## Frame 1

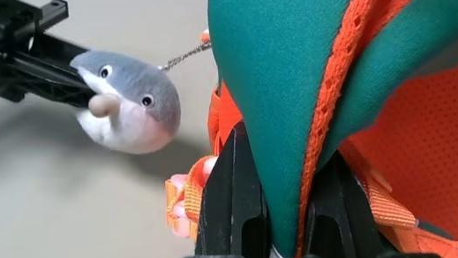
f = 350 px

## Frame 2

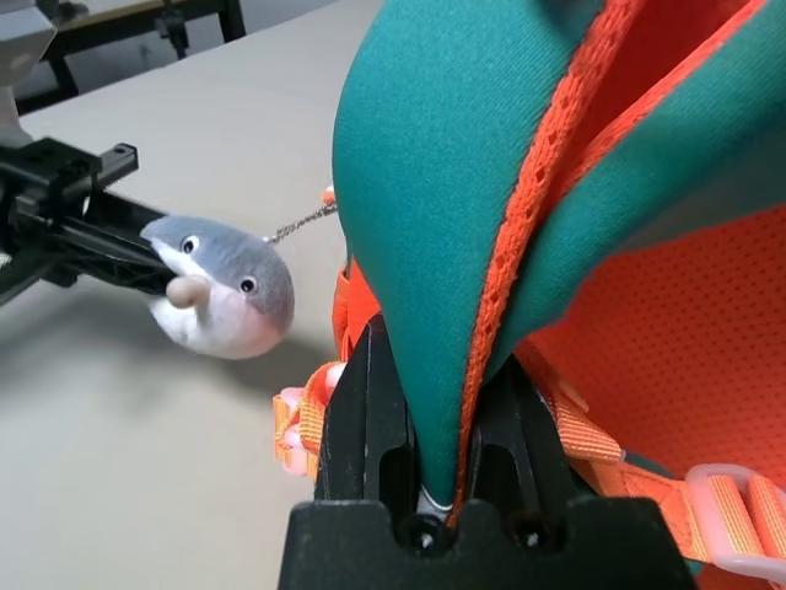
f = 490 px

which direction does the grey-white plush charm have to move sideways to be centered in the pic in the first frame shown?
right

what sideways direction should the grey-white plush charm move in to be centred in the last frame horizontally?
right

